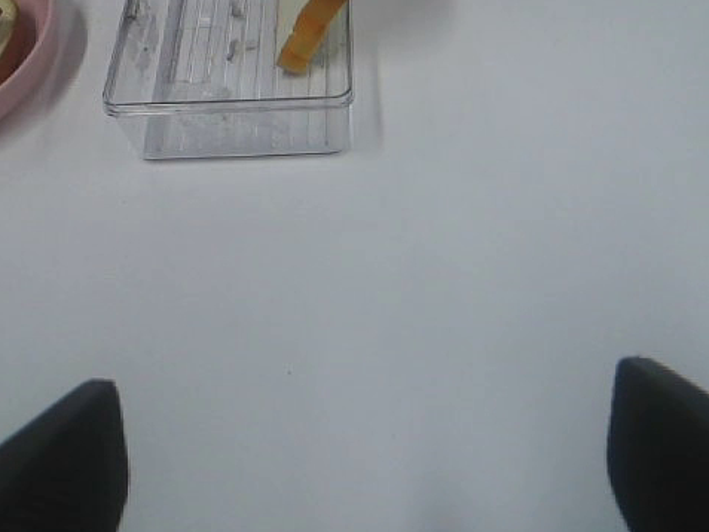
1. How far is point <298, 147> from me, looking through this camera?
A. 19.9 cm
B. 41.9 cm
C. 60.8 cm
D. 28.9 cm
B.
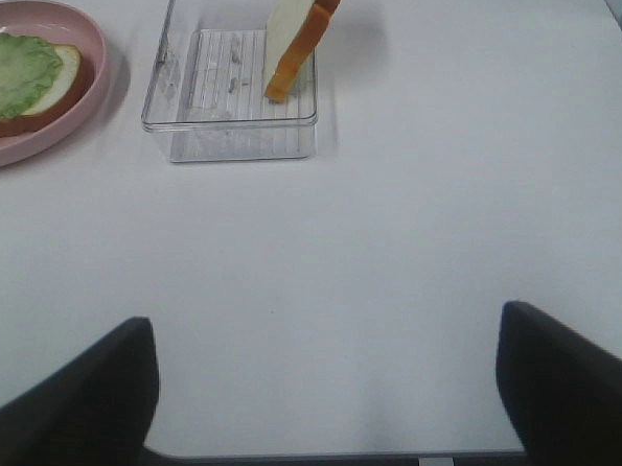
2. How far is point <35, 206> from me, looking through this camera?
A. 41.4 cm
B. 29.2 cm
A.
